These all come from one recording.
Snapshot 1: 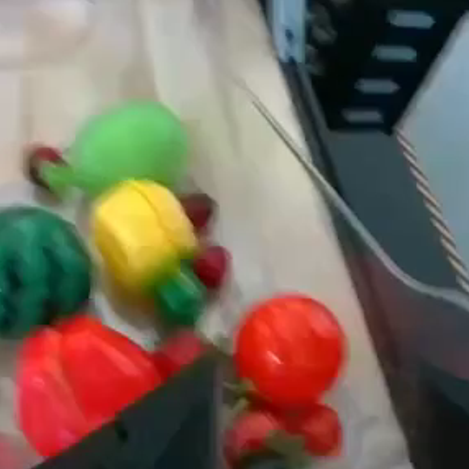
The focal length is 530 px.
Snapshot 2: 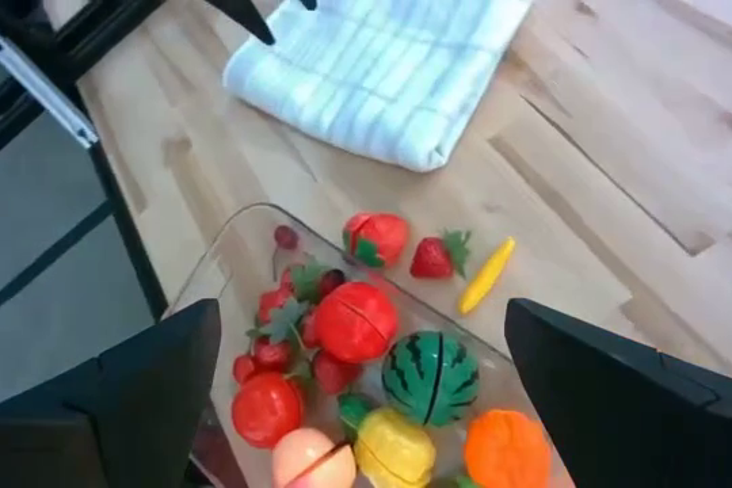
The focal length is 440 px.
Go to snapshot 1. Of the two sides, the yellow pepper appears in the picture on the left.
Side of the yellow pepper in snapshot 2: right.
